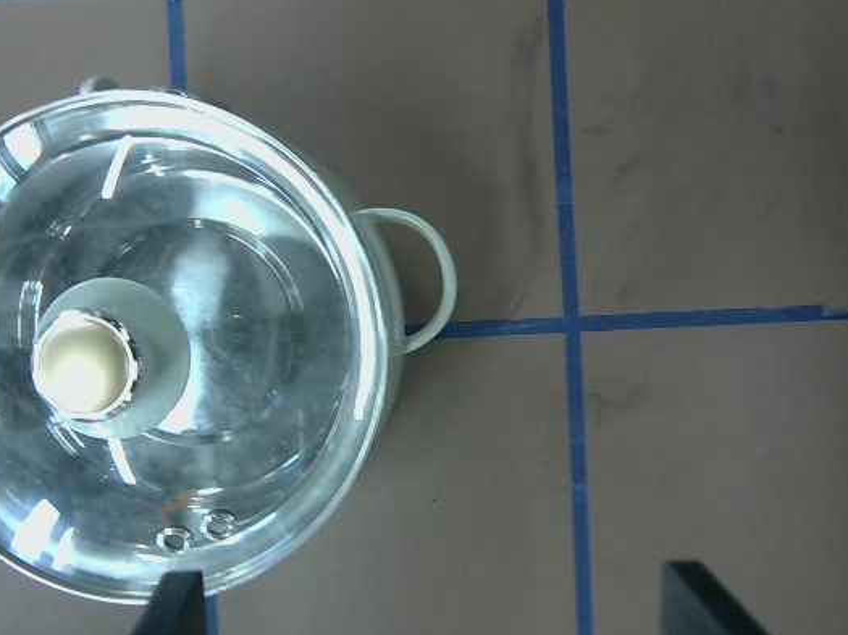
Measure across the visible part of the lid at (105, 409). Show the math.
Physical size ~ 24.1 cm
Edge pixels: (25, 571), (249, 123)
Size in pixels = sqrt((249 - 25)**2 + (571 - 123)**2) = 501 px
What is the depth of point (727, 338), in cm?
46.7
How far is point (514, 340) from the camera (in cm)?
47.5
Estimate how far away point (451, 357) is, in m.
0.478
